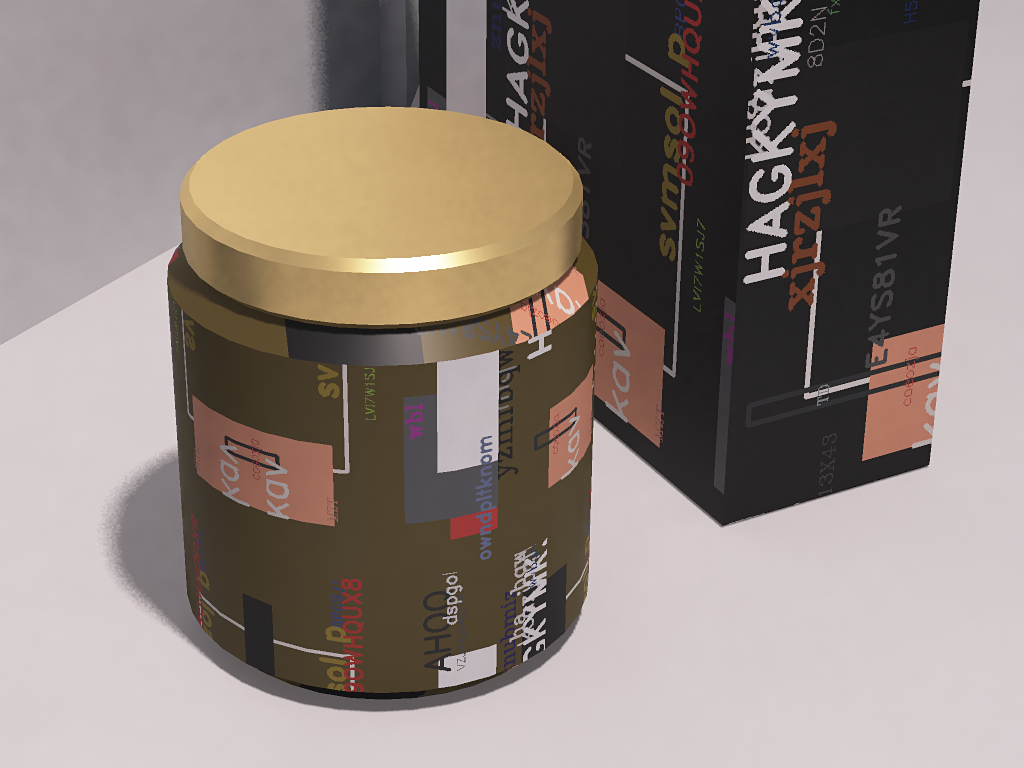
Input: How far does the jar at 384,398 extend at its longest? Tell me briefly.
Output: Maybe 12.8 cm.
Input: How wide is the jar at 384,398, so I know how far to open the claw? Tell me briefly.
Output: Close to 8.7 cm.
Input: please estimate depth for the jar at 384,398
Tell me briefly.
Output: 45.7 cm, roughly.
